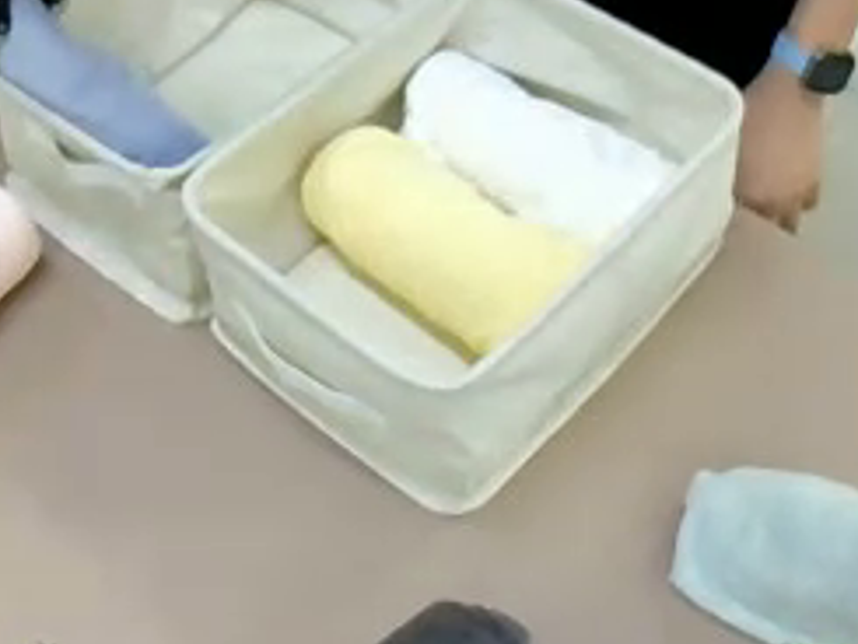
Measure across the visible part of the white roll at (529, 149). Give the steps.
Actual size ≈ 7.4 cm
Edges: (502, 204), (552, 104)
Size in the image = √((552 - 502)² + (204 - 104)²) = 112 px
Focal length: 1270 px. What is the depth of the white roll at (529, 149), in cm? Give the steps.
Distance from the camera = focal length × actual size / size in the image = 1270 × 7.4 / 112 = 83.9 cm
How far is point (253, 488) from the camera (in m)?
0.75
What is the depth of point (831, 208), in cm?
204.2
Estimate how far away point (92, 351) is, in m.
0.81
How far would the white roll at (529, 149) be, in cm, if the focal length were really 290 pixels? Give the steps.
Distance from the camera = focal length × actual size / size in the image = 290 × 7.4 / 112 = 19.2 cm
